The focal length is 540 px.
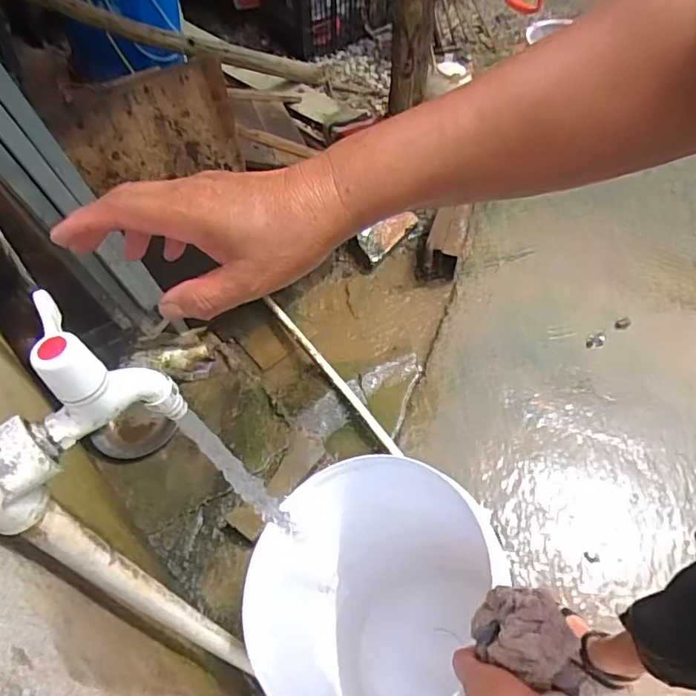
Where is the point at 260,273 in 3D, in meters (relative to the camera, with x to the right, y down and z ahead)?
(-0.048, -0.041, 0.298)

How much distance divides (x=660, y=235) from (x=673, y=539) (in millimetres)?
844

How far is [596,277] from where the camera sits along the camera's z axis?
1.530 metres

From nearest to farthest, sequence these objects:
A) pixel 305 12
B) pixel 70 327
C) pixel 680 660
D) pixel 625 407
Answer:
pixel 680 660 < pixel 70 327 < pixel 625 407 < pixel 305 12

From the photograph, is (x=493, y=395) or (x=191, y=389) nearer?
(x=191, y=389)

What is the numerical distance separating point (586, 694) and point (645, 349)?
87.9cm

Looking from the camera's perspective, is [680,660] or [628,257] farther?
[628,257]

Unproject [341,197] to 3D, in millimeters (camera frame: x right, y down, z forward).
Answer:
(-3, -82, 294)

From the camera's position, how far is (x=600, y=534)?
3.863 feet

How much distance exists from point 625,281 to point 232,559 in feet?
4.229

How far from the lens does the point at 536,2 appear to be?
219.7 centimetres

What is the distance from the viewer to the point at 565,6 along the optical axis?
2129 mm

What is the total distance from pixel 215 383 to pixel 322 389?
0.300m

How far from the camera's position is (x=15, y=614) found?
10.38 inches

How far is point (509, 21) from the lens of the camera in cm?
190.6

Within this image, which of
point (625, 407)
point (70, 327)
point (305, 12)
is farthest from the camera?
point (305, 12)

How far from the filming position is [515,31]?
194.8 cm

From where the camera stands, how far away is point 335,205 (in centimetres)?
29.4

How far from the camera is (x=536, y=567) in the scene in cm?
114.1

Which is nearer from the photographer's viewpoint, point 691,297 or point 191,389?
point 191,389

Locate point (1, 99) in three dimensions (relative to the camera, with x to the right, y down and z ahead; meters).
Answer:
(-0.388, -0.277, 0.608)

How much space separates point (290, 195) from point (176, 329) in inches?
35.24

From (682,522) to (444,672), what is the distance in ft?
2.387
